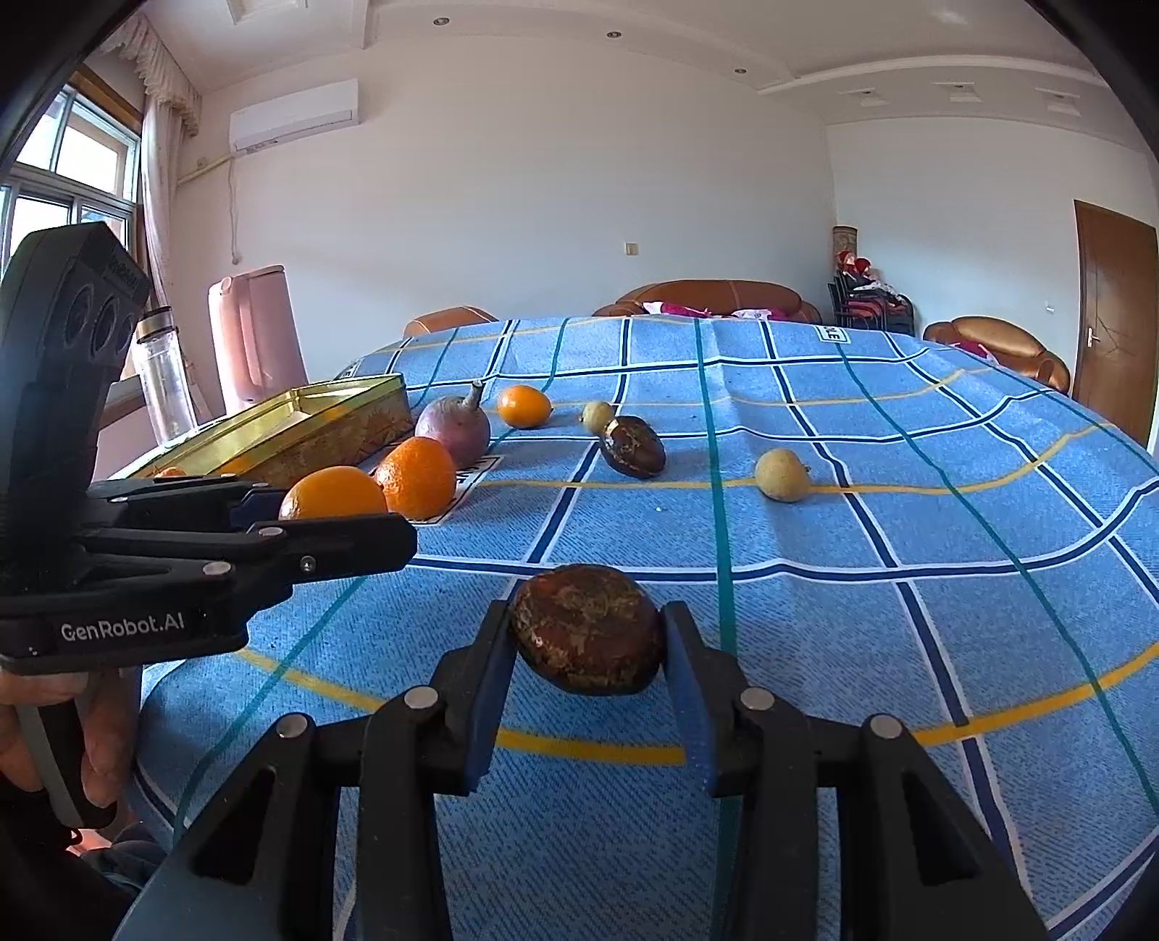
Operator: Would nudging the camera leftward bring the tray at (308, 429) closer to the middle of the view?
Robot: yes
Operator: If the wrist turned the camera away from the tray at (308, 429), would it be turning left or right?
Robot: right
